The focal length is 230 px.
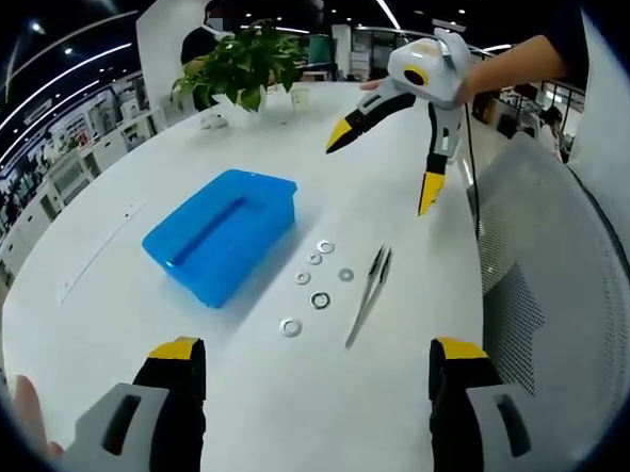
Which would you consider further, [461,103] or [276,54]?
[276,54]

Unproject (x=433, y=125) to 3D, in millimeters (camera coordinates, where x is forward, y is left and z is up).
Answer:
(200, -129, 122)

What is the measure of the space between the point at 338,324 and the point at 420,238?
0.15 metres

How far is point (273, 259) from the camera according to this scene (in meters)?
0.25

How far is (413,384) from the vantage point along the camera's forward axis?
14.3cm

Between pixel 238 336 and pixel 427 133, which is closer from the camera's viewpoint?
pixel 238 336

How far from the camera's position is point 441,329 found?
17.4 cm

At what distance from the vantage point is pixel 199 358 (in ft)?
0.28

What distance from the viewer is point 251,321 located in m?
0.19

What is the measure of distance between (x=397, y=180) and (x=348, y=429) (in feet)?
1.16

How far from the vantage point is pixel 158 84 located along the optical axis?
2194 millimetres

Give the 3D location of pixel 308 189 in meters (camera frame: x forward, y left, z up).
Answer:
(0.343, 0.010, 0.073)

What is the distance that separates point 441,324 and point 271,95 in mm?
1282

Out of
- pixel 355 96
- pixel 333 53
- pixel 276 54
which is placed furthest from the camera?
pixel 333 53

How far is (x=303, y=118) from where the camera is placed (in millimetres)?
629

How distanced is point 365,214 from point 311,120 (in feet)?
1.48

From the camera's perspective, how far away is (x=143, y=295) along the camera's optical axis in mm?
210

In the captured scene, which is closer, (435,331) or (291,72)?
(435,331)

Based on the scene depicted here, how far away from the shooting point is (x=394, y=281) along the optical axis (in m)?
0.22

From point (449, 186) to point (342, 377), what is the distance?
35.0 cm

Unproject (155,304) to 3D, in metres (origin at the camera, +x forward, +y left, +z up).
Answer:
(0.203, 0.185, -0.078)

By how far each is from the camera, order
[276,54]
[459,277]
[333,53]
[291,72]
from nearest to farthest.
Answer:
[459,277]
[276,54]
[291,72]
[333,53]

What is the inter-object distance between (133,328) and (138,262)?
108mm
